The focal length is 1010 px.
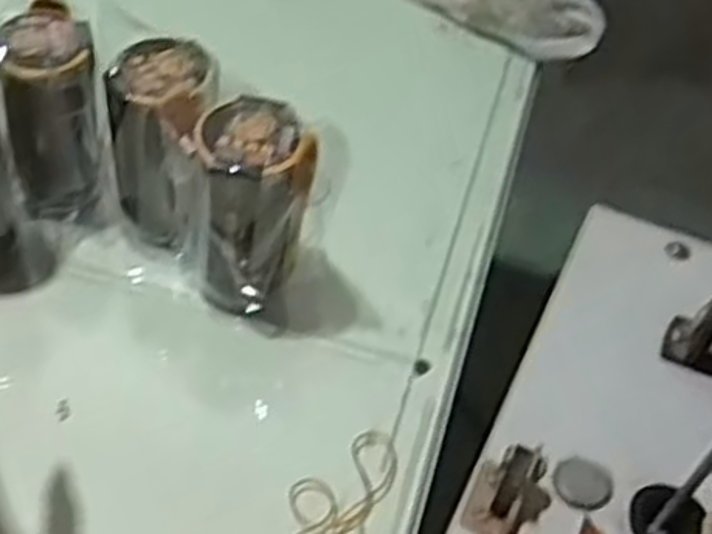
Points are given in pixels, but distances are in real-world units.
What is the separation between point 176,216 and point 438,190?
0.209 m

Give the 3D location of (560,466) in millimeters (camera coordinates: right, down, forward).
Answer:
(87, 89, 465)

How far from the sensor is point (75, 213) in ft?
2.339

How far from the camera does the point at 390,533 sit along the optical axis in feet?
1.976

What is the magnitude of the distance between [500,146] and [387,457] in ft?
0.960

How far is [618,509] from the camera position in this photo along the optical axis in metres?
0.455

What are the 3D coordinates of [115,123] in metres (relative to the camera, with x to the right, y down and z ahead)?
(-0.156, -0.093, 0.650)

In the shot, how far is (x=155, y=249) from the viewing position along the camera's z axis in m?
0.714

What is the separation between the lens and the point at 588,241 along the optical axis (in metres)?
0.577

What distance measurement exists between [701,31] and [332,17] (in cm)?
67.9

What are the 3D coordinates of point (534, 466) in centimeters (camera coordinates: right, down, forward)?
(7.2, 8.4, 43.9)

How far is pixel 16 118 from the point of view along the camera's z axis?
670 millimetres

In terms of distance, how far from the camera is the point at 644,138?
1.535 metres

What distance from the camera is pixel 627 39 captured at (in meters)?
1.473

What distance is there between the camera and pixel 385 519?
606mm
